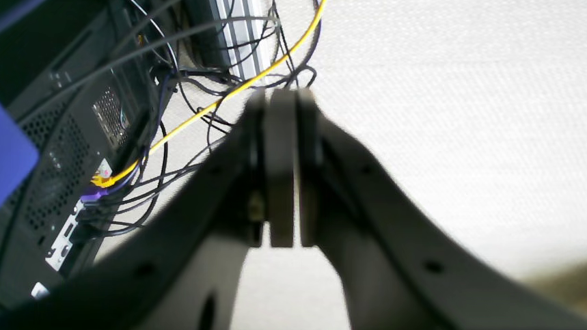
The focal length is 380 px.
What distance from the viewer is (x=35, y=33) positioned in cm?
44.9

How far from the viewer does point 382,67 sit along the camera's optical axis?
0.678 meters

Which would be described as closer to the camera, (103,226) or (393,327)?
(393,327)

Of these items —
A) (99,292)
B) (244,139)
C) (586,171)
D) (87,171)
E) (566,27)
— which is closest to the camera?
(99,292)

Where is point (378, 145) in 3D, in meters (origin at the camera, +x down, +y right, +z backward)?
(-0.043, 0.184, -0.810)

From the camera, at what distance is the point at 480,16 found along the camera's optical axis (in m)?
0.606

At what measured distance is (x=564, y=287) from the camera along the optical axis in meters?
1.184

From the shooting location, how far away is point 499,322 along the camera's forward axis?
5.0cm

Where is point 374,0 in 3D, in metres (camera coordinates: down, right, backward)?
(-0.270, 0.132, -0.594)

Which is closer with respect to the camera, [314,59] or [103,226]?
[103,226]

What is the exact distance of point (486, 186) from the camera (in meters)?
0.883

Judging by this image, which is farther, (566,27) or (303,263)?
(303,263)

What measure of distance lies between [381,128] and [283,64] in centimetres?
25.0

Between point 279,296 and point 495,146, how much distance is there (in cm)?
74.2

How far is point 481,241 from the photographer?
1.033 meters

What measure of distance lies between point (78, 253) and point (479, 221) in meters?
0.902

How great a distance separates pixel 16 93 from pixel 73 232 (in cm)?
16.8

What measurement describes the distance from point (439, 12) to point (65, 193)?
60.2cm

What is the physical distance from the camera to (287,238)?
10.1cm

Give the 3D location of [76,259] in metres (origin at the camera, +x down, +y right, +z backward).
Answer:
(0.110, -0.252, -0.444)

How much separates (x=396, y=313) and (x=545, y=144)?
88.9 centimetres

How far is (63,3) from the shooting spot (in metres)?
0.509

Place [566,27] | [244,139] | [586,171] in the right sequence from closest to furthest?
[244,139]
[566,27]
[586,171]
